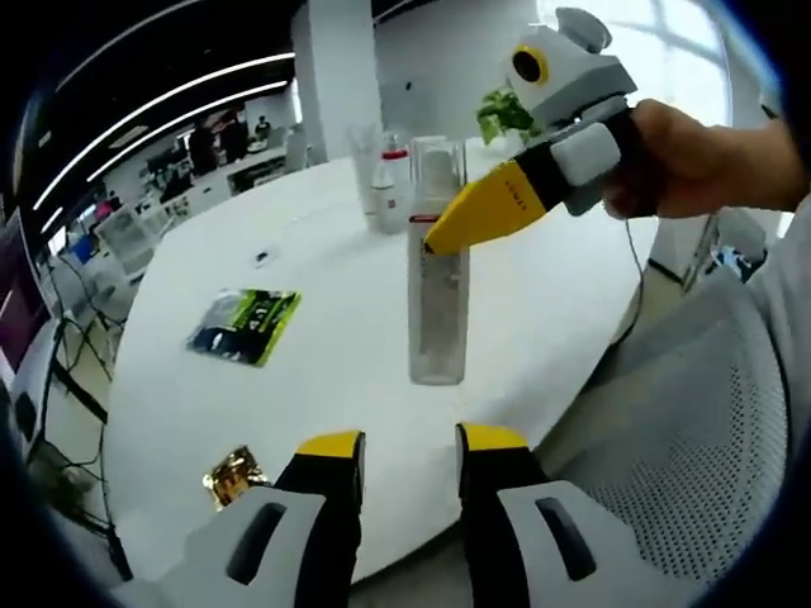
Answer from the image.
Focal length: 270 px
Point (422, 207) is 159 millimeters above the table.
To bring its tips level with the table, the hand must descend 82 millimeters.
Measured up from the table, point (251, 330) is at 0 millimeters.
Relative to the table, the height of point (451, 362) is 98 millimeters.
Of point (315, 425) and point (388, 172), point (388, 172) is higher.
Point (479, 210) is 162 millimeters above the table.
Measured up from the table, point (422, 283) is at 131 millimeters.
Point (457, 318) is 117 millimeters above the table.
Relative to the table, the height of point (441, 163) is 176 millimeters.
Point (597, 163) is 187 millimeters above the table.
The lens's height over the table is 202 millimeters.
